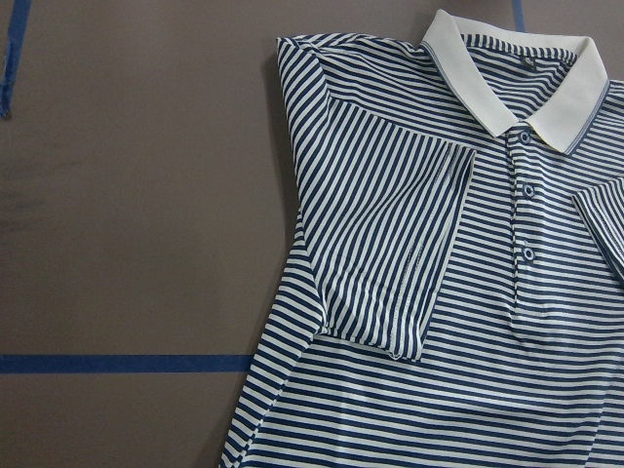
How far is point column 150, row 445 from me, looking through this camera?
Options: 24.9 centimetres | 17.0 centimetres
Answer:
24.9 centimetres
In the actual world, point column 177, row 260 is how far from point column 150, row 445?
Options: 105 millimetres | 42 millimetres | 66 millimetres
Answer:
105 millimetres
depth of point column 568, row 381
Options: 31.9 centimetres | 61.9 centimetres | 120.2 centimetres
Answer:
31.9 centimetres
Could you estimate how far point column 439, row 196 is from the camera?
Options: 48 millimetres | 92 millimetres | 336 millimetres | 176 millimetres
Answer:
336 millimetres
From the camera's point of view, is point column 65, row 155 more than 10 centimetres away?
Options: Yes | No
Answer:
Yes
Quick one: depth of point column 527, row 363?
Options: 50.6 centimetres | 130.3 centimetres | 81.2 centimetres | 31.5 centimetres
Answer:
31.5 centimetres
